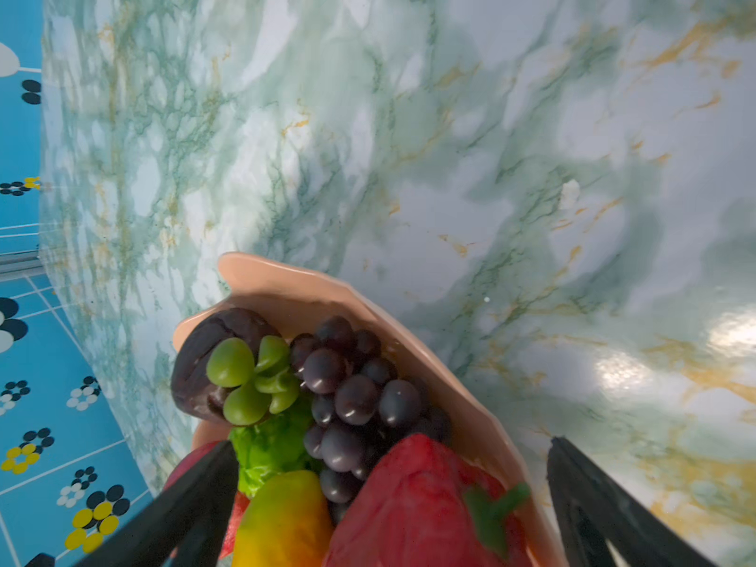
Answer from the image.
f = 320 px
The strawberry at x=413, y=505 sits 16 millimeters from the gripper's fingertips.
